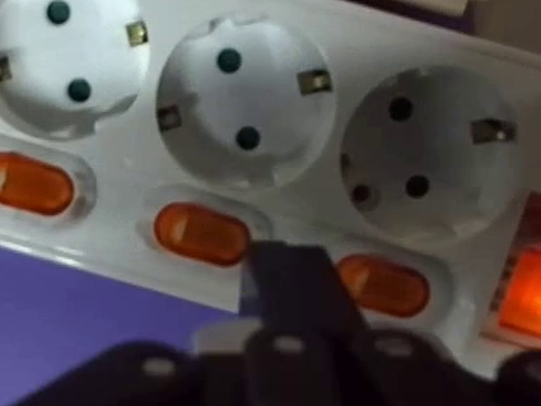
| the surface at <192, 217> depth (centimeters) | 20.9 |
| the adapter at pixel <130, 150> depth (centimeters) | 20.6 |
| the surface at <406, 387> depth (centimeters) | 12.2 |
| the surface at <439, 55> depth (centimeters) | 20.8 |
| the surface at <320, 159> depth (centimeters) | 20.8 |
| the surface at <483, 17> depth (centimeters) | 24.9 |
